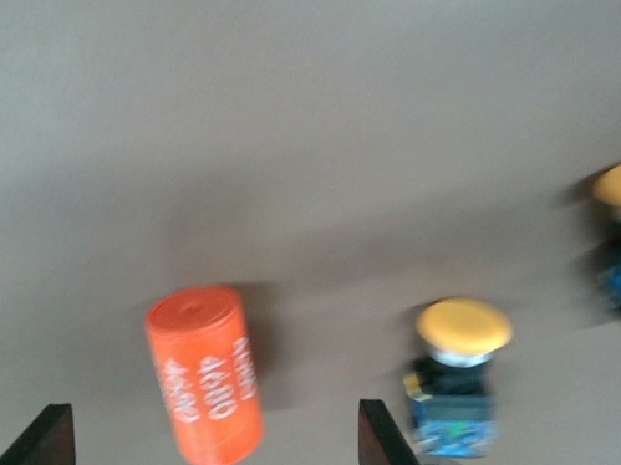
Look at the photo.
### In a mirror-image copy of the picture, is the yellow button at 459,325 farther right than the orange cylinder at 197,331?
no

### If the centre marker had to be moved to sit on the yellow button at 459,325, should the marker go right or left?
right

